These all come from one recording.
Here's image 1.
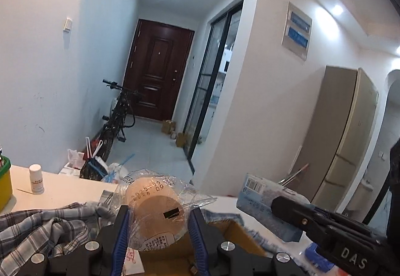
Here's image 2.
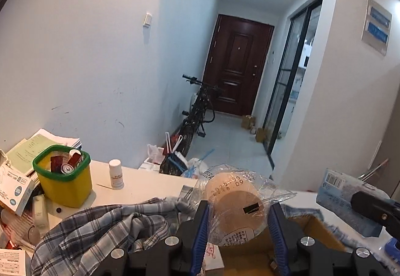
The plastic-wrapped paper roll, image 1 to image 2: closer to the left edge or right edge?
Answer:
right edge
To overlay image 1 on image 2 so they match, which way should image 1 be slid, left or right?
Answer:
right
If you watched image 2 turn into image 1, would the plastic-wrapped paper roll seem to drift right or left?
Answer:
left
